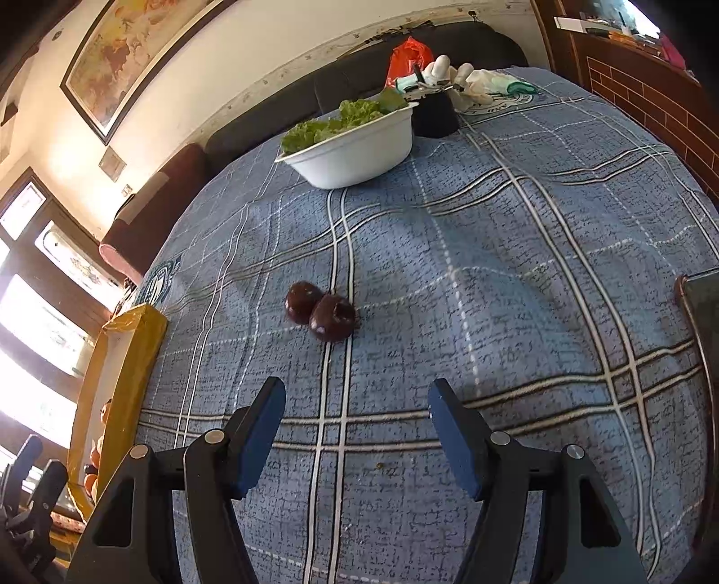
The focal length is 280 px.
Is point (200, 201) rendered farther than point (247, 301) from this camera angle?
Yes

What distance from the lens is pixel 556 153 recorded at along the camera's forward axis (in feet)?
0.529

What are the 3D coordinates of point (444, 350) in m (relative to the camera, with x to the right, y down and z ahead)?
(0.045, 0.020, 0.134)

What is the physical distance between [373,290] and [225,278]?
18.2cm

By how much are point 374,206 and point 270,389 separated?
0.164 metres

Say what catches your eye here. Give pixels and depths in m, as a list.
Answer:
- dark cup (434,115): 0.234 m

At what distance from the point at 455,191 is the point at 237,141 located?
159.4cm

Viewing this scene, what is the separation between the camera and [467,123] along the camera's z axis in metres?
0.247

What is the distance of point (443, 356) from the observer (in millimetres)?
133

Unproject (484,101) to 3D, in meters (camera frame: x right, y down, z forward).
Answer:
(0.154, -0.251, 0.233)

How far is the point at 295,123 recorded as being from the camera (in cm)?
117.7

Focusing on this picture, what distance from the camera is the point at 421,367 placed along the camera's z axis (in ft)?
0.449

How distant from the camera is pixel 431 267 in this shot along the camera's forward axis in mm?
156

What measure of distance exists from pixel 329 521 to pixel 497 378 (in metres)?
0.108

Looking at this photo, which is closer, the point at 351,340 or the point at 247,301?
the point at 351,340

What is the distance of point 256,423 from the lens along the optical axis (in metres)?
0.080

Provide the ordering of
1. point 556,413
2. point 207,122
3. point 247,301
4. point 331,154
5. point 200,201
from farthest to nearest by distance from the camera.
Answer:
point 207,122, point 200,201, point 247,301, point 331,154, point 556,413

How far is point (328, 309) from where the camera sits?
6.16 inches
